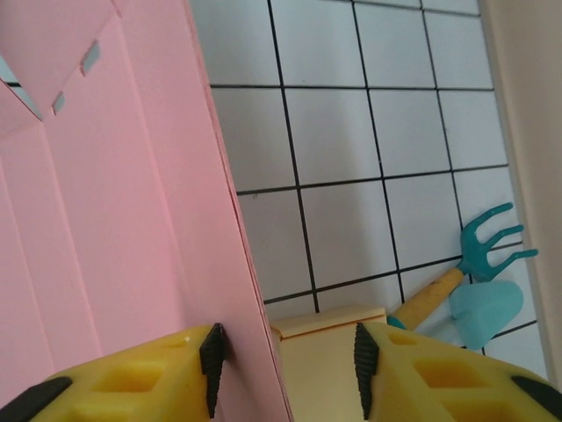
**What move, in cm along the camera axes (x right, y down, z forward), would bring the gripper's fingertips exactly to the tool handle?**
(13.5, 5.9, 25.1)

